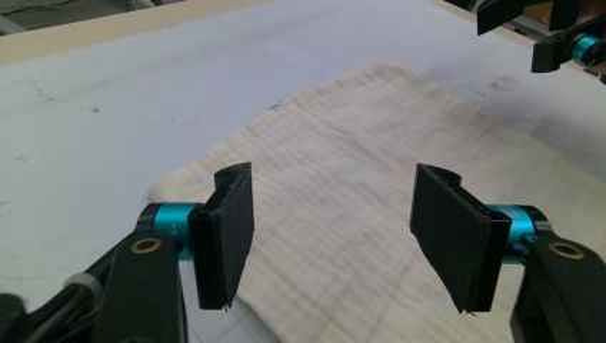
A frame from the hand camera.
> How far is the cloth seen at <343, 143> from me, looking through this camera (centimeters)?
25.5 centimeters
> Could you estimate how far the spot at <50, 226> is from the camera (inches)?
6.8 inches
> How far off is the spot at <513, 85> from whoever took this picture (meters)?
0.369 meters
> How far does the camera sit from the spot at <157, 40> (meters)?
0.313 meters
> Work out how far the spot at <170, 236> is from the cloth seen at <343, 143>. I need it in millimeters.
199 millimeters
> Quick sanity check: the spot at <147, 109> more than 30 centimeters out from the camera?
No
